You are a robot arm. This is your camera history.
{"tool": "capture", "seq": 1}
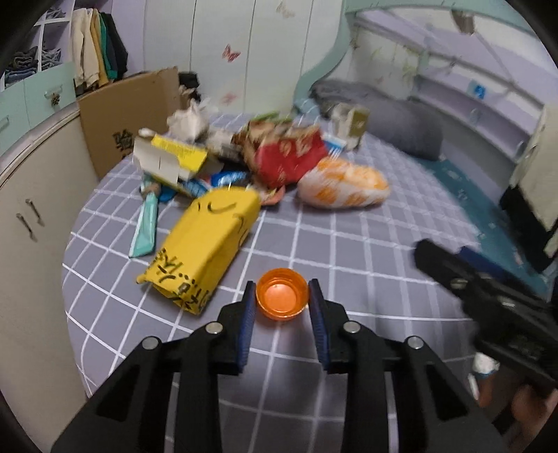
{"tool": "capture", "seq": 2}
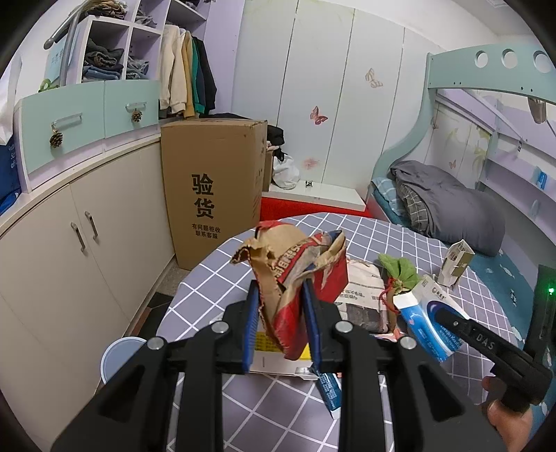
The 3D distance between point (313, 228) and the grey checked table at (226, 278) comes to 8 inches.
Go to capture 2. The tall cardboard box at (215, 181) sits 35 inches from the camera.
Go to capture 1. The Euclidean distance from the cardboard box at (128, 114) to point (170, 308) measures 37 inches.
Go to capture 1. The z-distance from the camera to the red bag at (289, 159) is 9 inches.
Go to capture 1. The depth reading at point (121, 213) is 7 inches.
